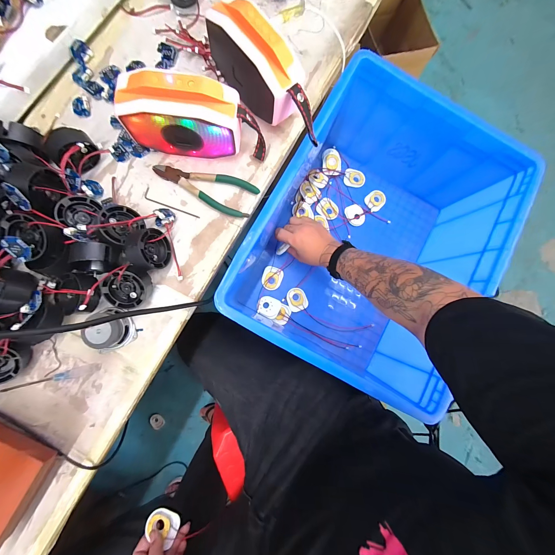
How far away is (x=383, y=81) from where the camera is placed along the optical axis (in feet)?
1.463

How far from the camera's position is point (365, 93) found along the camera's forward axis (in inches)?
18.93

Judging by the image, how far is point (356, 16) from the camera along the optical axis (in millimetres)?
403

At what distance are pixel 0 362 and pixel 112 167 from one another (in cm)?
28.7

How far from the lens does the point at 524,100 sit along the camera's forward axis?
1277 mm

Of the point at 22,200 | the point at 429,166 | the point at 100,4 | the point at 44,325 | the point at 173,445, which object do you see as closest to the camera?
the point at 22,200

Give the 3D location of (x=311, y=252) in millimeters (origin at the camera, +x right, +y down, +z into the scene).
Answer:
(72, -52, 500)

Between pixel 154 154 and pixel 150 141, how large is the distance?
0.026 meters

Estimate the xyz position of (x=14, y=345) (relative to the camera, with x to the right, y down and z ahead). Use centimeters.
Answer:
(-33.1, 8.6, 29.8)

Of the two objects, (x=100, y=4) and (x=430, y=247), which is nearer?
(x=100, y=4)

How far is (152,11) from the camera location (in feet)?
1.214

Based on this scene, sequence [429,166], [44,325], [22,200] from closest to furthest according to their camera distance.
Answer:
[22,200] < [44,325] < [429,166]

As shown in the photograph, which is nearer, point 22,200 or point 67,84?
point 22,200

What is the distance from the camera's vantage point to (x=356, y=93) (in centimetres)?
48.7

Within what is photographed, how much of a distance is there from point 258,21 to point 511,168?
529 mm

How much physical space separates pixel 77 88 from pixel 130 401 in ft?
1.490

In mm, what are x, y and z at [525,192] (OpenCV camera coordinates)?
(455, -156, 433)

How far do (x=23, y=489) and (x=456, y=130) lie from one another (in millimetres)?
828

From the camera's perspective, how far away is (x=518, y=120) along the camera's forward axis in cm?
131.8

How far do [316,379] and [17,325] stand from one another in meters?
0.417

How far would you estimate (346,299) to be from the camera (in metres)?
0.600

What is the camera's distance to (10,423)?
0.300m

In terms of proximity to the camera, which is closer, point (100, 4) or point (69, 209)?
point (69, 209)
